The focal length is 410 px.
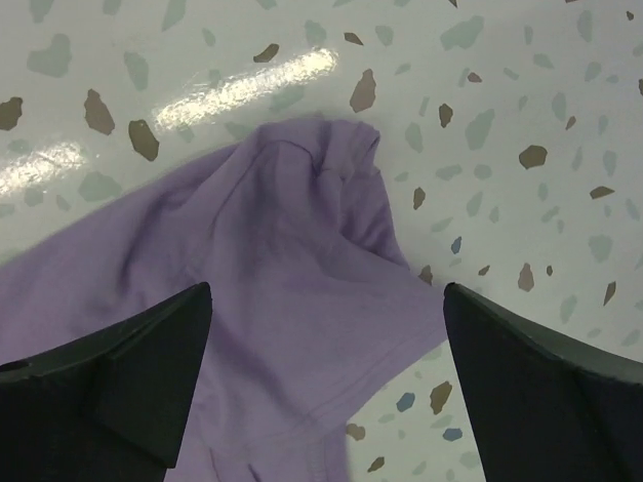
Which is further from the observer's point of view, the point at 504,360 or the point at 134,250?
the point at 134,250

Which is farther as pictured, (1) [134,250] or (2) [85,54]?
(1) [134,250]

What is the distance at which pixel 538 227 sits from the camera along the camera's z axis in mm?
256

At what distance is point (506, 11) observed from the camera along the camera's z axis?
0.217 metres

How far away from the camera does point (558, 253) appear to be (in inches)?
10.40

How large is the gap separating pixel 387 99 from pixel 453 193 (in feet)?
0.223

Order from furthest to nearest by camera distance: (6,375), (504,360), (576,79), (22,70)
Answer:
(576,79) > (22,70) > (504,360) > (6,375)

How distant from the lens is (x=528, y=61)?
22.6 cm

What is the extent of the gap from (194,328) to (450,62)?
0.623 feet

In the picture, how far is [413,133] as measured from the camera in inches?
8.88

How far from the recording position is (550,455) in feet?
0.252

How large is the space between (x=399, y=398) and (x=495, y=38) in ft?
0.752

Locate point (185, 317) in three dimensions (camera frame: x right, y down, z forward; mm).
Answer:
(-42, 23, 123)

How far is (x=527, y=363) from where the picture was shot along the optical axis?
0.086 meters

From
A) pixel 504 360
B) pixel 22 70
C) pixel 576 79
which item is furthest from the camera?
pixel 576 79

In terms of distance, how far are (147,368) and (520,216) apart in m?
0.232

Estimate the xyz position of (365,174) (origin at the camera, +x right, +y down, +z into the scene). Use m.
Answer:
(0.023, -0.035, 0.212)

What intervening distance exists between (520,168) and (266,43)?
16.4cm

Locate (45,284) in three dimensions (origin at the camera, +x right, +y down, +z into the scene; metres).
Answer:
(-0.145, 0.023, 0.212)

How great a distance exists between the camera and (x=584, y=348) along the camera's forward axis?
0.086 metres

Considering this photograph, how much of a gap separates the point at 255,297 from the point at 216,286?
0.080ft

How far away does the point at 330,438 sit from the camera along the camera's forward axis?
0.885 feet

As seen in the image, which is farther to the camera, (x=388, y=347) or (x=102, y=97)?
(x=388, y=347)
